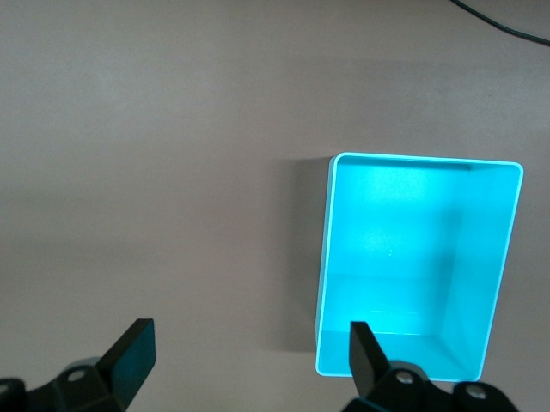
sideways offset of the turquoise bin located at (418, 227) from fingertips:
Right 23.2 cm
gripper advance to level with the turquoise bin:
34.4 cm
